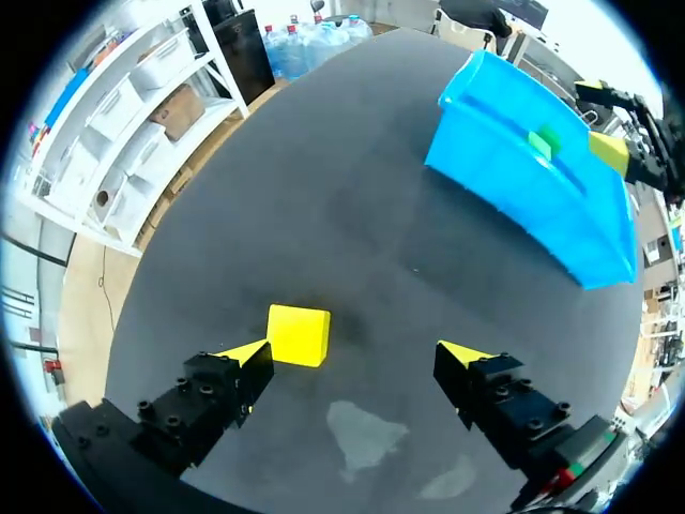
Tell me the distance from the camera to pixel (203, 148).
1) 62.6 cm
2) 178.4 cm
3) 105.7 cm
3
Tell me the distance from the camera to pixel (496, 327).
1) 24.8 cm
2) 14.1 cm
2
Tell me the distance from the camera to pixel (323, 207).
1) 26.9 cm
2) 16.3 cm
2
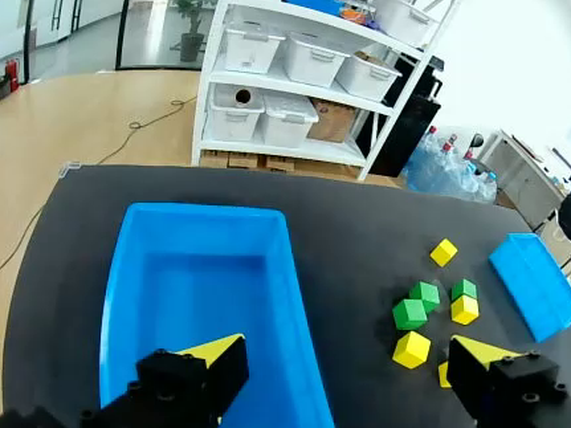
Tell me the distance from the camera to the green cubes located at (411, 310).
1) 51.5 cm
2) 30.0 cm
2
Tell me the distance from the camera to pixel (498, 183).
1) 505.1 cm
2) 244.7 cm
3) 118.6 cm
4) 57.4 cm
2
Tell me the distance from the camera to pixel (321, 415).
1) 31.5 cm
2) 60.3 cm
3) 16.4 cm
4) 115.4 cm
3
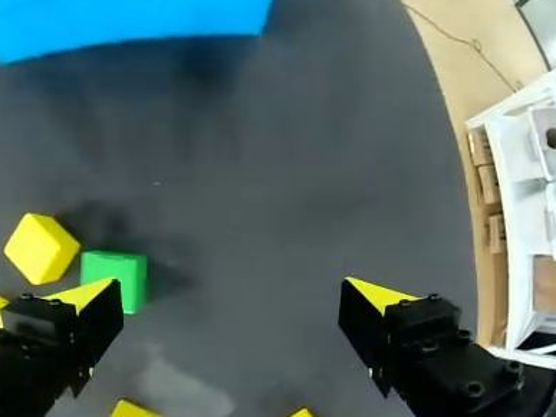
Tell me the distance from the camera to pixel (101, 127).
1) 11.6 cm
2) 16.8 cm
2
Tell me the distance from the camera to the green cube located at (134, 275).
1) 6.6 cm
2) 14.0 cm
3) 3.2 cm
2
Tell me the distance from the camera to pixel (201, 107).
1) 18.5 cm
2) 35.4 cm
1
